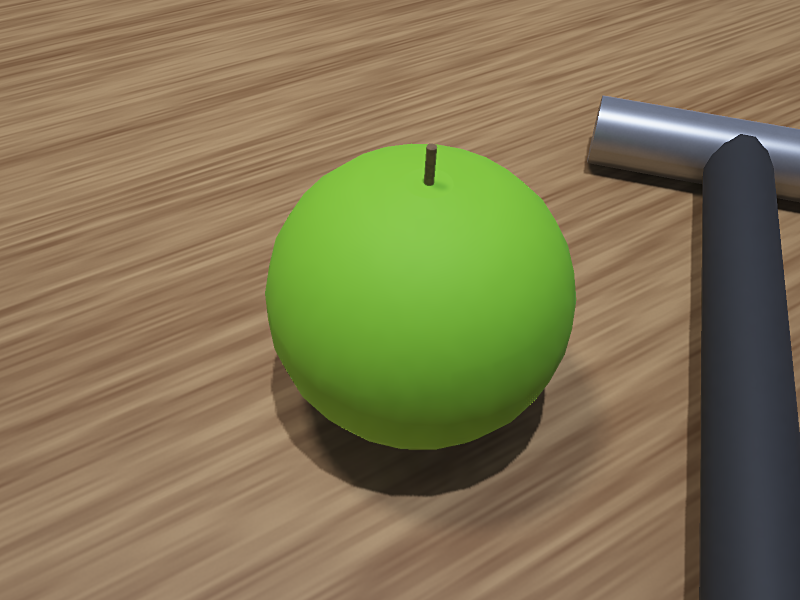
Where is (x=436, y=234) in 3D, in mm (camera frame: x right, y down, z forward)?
(8, -15, 180)

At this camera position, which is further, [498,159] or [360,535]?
[498,159]

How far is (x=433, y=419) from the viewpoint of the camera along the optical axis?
0.617 ft

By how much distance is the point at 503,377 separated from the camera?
186 mm

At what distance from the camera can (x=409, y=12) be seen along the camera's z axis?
41.4 centimetres

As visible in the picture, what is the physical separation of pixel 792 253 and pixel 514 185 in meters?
0.148

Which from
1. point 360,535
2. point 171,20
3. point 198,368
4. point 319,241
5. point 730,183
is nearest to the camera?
point 319,241

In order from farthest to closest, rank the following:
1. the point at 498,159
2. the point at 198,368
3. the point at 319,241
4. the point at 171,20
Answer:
1. the point at 171,20
2. the point at 498,159
3. the point at 198,368
4. the point at 319,241

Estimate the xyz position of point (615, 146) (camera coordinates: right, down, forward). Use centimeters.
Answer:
(8.3, -5.9, 30.8)

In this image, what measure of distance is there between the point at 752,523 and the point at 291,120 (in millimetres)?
238

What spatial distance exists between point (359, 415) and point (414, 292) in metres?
0.035

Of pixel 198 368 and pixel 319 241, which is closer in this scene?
pixel 319 241

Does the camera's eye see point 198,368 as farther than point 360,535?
Yes

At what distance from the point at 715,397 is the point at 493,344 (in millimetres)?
78

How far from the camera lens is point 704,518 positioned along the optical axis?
0.651 ft

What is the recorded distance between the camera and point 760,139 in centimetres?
29.9

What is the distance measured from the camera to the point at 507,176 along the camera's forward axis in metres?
0.201

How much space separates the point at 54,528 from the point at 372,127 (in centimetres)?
20.2

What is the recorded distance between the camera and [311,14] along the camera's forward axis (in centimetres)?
40.8

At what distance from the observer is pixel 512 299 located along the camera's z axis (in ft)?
0.594

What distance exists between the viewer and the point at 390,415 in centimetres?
18.8

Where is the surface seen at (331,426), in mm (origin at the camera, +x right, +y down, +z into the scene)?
(-20, 36, 231)
